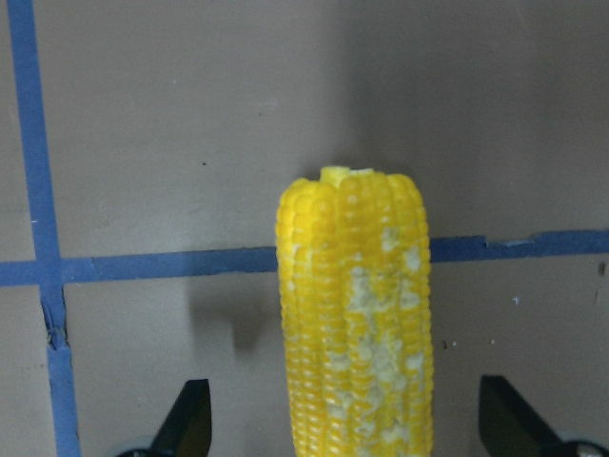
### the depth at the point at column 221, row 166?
Roughly 17.4cm.

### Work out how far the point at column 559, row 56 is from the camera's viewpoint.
Roughly 17.1cm.

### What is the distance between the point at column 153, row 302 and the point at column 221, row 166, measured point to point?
Roughly 6.2cm.

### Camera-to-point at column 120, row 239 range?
Roughly 17.6cm.

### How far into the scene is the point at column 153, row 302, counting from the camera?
Roughly 17.9cm.

